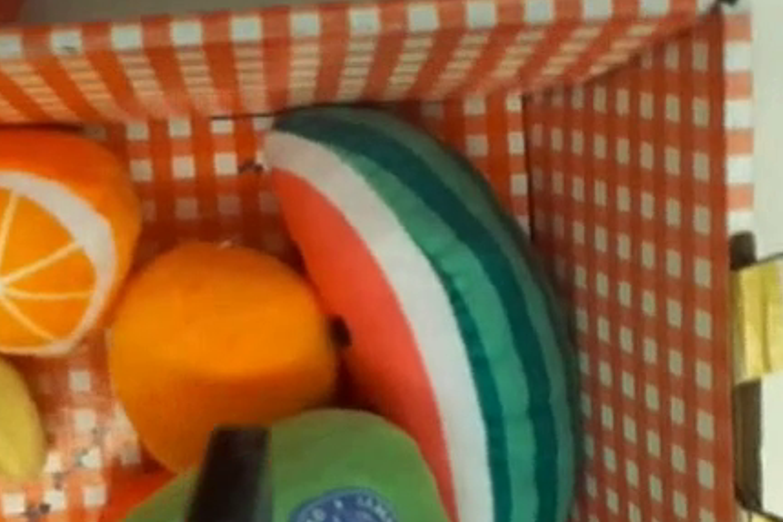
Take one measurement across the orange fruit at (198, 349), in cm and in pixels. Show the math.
Real size ≈ 5.1 cm
Endpoints: (114, 390), (316, 294)
Size in the image = √((316 - 114)² + (390 - 294)²) = 224 px
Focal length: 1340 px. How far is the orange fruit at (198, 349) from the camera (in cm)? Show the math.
Depth = focal length · real size / size in the image = 1340 · 5.1 / 224 = 30.5 cm
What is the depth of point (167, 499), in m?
0.269
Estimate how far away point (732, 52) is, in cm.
23.2
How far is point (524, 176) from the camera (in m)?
0.328
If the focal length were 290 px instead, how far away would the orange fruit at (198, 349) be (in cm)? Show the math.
Depth = focal length · real size / size in the image = 290 · 5.1 / 224 = 6.6 cm
